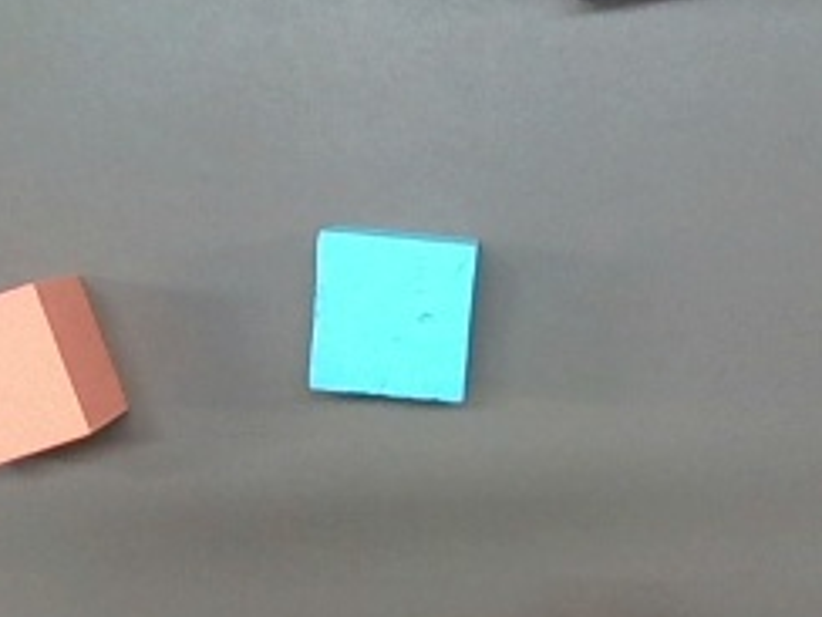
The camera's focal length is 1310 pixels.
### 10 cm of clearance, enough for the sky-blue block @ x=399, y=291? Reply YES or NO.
YES

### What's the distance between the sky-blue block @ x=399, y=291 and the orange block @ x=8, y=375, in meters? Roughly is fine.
~0.15 m

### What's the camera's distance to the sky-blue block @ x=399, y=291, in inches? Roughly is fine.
~19 in

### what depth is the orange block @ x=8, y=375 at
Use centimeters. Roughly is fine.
~48 cm

